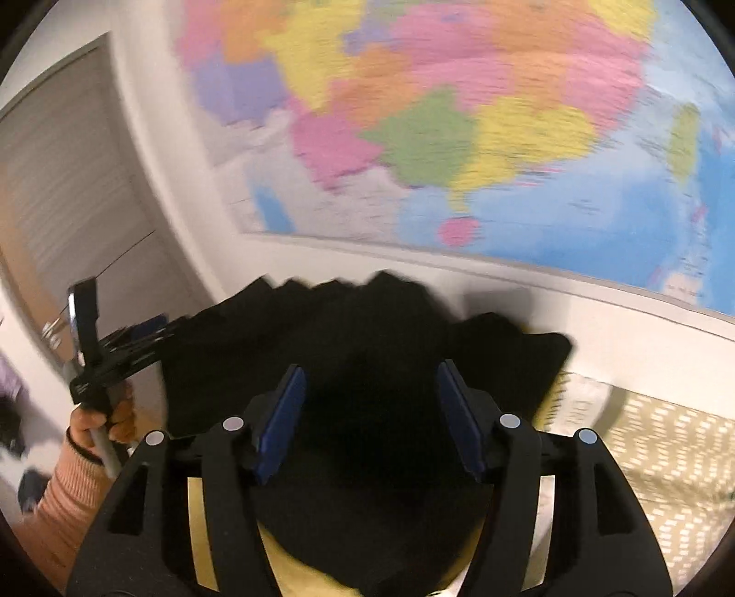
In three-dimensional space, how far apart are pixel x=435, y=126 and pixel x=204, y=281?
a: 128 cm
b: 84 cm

a

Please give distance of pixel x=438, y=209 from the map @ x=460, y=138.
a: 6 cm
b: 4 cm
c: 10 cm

a

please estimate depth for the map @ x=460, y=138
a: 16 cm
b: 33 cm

a

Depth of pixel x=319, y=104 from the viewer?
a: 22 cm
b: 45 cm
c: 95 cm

a

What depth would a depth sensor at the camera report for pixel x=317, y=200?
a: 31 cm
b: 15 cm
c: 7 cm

a

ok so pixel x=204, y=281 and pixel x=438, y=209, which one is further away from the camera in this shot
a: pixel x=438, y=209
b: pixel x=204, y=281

b

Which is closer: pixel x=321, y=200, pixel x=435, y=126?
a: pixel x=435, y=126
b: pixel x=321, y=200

a

